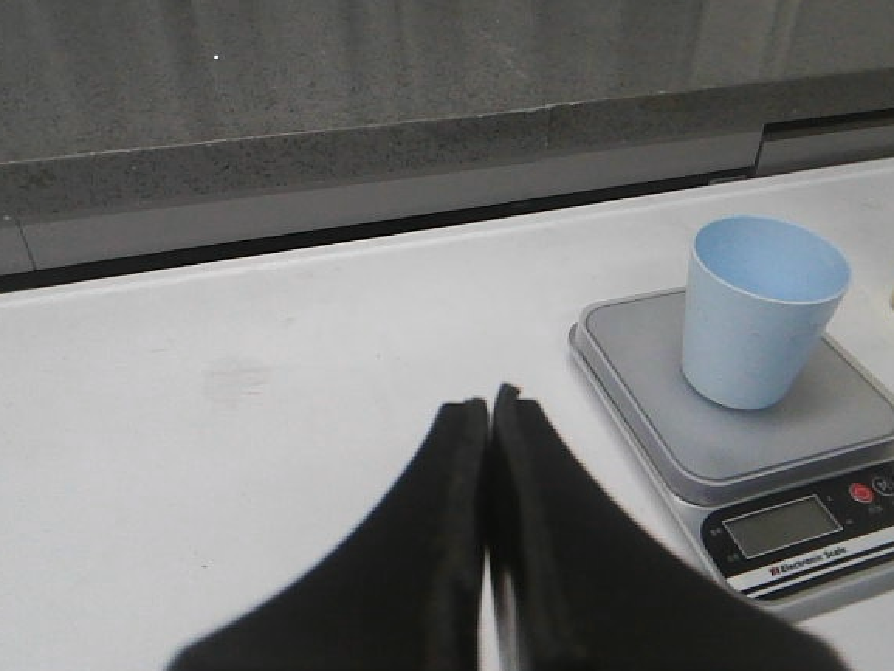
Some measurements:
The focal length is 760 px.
the cup length - 10.2 centimeters
gripper opening for the cup - 6.8 centimeters
the scale distance from viewpoint - 38.1 centimeters
